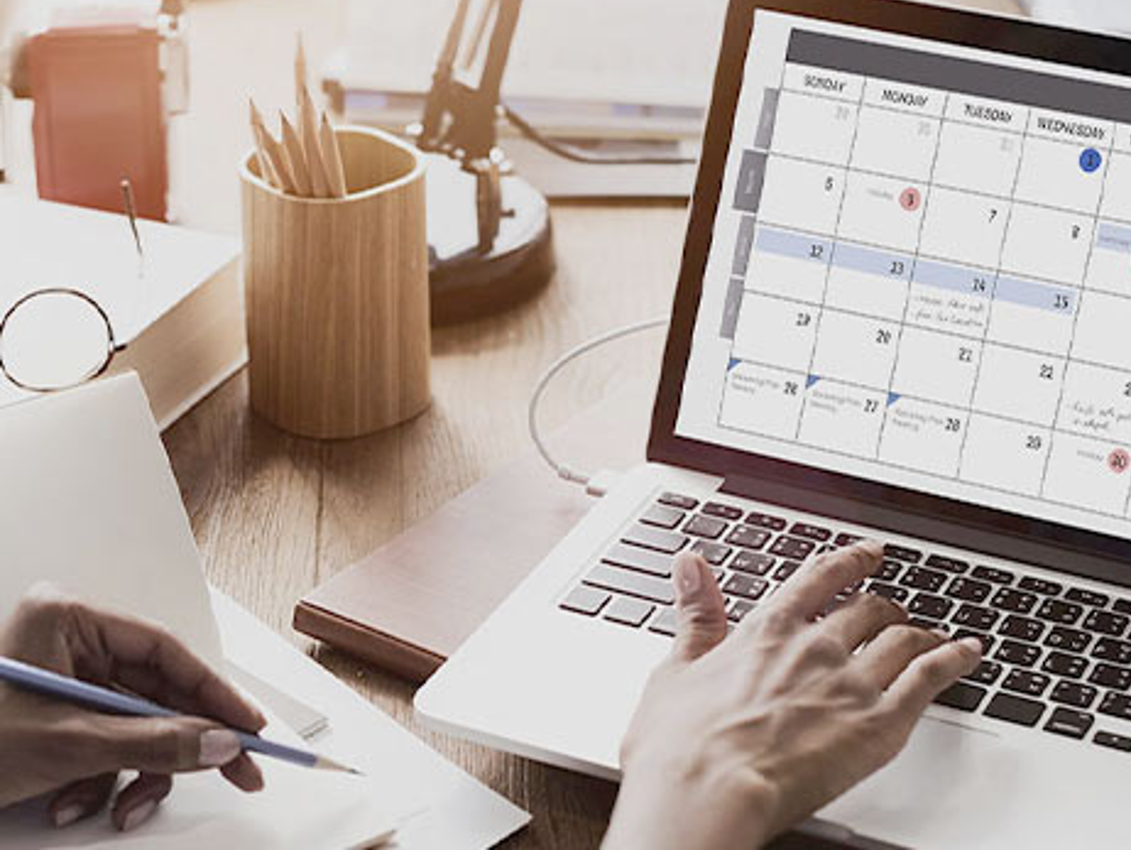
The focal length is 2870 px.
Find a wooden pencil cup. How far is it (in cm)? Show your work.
Location: (339, 295)
Edge pixels: (326, 437), (353, 128)
Size in the image = √((353 - 326)² + (437 - 128)²) = 310 px
Real size ≈ 12.5 cm
Depth = focal length · real size / size in the image = 2870 · 12.5 / 310 = 115.7 cm
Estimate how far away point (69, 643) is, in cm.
94.7
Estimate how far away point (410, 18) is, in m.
1.47
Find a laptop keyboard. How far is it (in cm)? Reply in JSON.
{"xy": [1009, 611], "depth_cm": 103.0}
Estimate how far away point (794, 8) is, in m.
1.08
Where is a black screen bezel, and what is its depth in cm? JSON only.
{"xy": [1127, 67], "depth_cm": 104.7}
